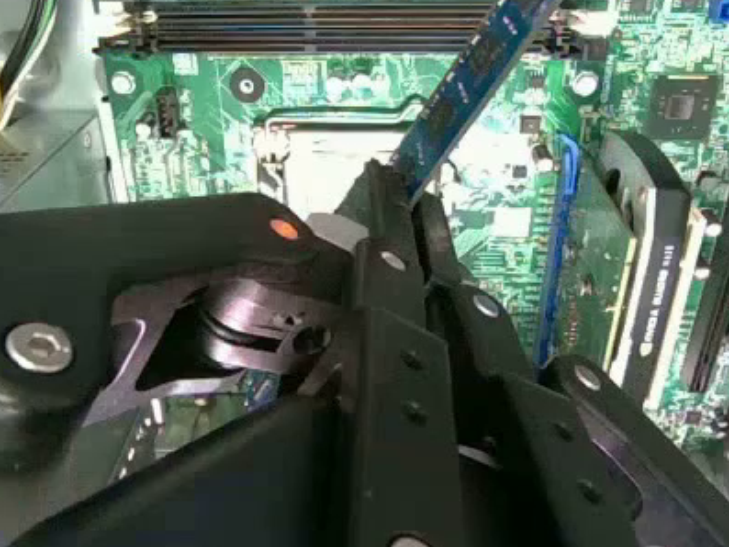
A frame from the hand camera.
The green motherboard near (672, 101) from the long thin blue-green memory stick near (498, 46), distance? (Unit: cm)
Straight line: 11.3 cm.
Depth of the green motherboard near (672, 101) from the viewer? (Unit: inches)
Maybe 9.5 in.
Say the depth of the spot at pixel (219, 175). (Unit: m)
About 0.265 m from the camera.
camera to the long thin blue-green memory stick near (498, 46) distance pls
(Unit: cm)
15.5 cm.
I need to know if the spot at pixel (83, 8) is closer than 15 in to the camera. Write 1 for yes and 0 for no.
1
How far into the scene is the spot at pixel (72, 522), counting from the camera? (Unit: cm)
Approximately 6.3 cm.
